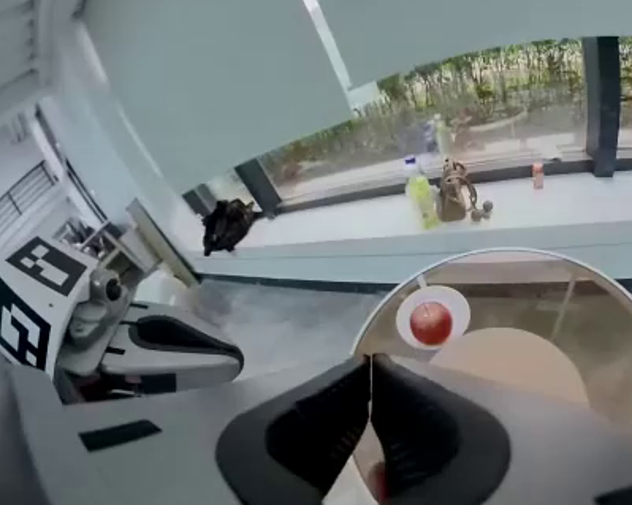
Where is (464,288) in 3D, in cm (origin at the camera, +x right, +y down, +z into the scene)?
(34.0, 9.1, 48.4)

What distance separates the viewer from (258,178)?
4.748ft

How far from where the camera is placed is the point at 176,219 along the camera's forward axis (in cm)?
200.7

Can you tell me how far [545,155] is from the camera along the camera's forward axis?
60.8 cm

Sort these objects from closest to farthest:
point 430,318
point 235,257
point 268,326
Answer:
point 430,318 < point 268,326 < point 235,257

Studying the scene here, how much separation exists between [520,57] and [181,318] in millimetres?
1117

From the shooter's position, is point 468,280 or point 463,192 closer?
point 468,280

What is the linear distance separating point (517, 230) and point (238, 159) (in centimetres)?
131.3

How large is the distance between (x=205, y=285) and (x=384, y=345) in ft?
7.38

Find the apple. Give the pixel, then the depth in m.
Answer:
(431,322), 0.394 m

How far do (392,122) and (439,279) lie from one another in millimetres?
747

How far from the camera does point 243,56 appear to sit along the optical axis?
80.8cm

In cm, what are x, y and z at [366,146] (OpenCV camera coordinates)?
(22.9, -50.9, 106.0)

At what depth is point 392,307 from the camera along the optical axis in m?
0.54

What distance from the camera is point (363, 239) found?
0.93 meters

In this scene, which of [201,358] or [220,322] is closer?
[201,358]

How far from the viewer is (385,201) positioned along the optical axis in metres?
1.03

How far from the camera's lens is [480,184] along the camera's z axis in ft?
2.56
